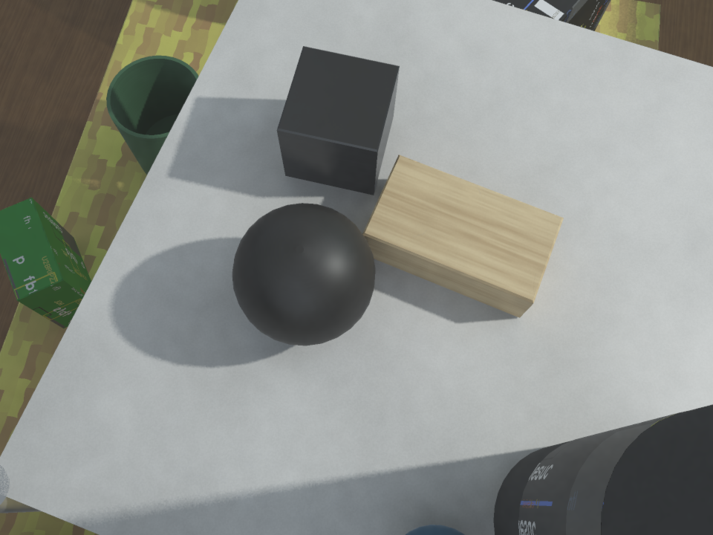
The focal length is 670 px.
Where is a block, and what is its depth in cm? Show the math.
Position in the image: (462, 236)
Edges: (376, 204), (545, 269)
Apparent size = √((545 - 376)² + (269 - 204)²) = 181 px
Actual size ≈ 7.2 cm
Distance from the camera = focal length · actual size / apparent size = 670 · 7.2 / 181 = 26.7 cm
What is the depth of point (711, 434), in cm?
12.7
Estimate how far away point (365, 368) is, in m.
0.276
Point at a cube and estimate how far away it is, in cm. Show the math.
Position in the image: (338, 120)
Edges: (321, 183), (350, 56)
Apparent size = √((350 - 321)² + (183 - 56)²) = 130 px
Actual size ≈ 5.6 cm
Distance from the camera = focal length · actual size / apparent size = 670 · 5.6 / 130 = 28.9 cm
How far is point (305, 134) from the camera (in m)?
0.264
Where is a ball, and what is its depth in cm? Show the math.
Position in the image: (304, 274)
Edges: (264, 215), (342, 333)
Apparent size = √((342 - 264)² + (333 - 215)²) = 141 px
Actual size ≈ 5.2 cm
Distance from the camera = focal length · actual size / apparent size = 670 · 5.2 / 141 = 24.7 cm
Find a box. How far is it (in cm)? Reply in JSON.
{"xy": [42, 261], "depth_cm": 48.6}
